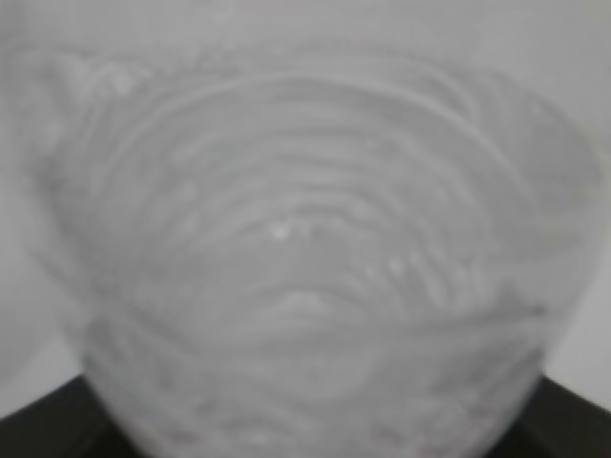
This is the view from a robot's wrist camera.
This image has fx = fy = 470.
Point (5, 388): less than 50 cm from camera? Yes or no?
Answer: yes
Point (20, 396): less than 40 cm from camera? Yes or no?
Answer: yes
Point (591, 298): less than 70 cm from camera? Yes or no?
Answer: yes
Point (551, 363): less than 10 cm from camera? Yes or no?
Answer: no
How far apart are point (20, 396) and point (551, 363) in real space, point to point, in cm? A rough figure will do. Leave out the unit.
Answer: 30
